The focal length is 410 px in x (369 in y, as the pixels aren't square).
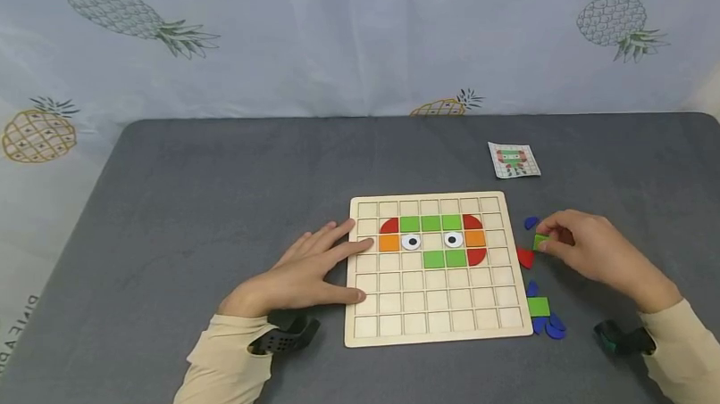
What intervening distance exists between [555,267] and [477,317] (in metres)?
0.133

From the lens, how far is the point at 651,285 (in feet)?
1.240

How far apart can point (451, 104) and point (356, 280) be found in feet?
1.149

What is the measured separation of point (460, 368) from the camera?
470 millimetres

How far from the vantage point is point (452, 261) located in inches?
21.04

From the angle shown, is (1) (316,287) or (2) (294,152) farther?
(2) (294,152)

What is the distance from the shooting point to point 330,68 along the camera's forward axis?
59.2 centimetres

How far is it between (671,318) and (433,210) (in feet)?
1.041

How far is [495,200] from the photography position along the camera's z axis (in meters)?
0.579

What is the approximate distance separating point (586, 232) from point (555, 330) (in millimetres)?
144

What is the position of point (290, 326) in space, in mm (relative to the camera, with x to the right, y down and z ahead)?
(-72, 148, 474)

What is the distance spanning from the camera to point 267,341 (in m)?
0.451

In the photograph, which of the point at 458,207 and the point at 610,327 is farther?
the point at 458,207

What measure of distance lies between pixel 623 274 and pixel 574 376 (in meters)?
0.150

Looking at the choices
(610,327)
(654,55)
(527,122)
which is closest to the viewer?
(610,327)

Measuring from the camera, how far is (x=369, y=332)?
1.652ft

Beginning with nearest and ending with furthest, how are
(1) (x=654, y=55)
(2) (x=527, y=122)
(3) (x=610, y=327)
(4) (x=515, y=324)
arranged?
(3) (x=610, y=327)
(4) (x=515, y=324)
(1) (x=654, y=55)
(2) (x=527, y=122)

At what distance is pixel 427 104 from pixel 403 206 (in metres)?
0.204

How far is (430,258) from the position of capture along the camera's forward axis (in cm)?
54.1

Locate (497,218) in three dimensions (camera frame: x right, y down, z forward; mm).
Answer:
(194, 27, 562)

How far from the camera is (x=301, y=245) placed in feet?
1.808

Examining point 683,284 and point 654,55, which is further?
point 654,55

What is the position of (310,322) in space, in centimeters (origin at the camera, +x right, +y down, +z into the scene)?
(-5.1, 14.4, 47.1)
